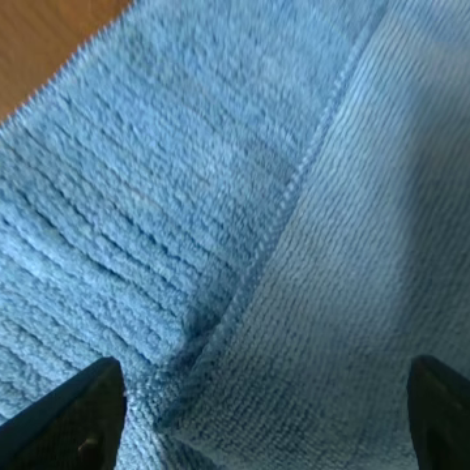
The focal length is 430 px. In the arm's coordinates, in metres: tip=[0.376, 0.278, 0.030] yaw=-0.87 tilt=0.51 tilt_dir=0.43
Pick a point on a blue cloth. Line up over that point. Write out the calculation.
Blue cloth: pixel (295, 197)
Spot straight below the gripper: (243, 353)
Error right in the image ≈ 0.016 m
Error up in the image ≈ 0.049 m
Image right, in the arm's axes = (cos(yaw), sin(yaw)) = (cos(-0.87), sin(-0.87)) = (0.645, -0.764)
Image up, in the arm's axes = (-sin(yaw), cos(yaw)) = (0.764, 0.645)
Move = error right * image right + error up * image up = 0.016 * (0.645, -0.764) + 0.049 * (0.764, 0.645) = (0.048, 0.019) m
Goal = tip + move = (0.376, 0.278) + (0.048, 0.019) = (0.424, 0.297) m
Length of the move = sqrt(0.048^2 + 0.019^2) = 0.052 m
Lined up already (within 0.02 m)? 0.052 >= 0.02, so no
